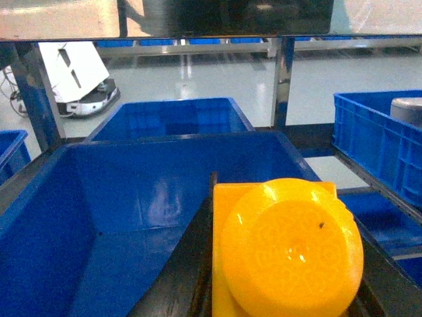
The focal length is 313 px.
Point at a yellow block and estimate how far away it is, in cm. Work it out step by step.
Location: (291, 252)
Edges: (213, 248), (362, 248)
Apparent span = 362 - 213 = 149 px
Physical span: about 3.1 cm
Distance = focal length * physical span / apparent span = 313 * 3.1 / 149 = 6.5 cm
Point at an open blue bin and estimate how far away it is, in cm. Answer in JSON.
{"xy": [97, 202], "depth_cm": 54.6}
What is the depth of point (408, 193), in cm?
66.0
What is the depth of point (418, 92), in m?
0.99
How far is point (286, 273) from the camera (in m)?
0.06
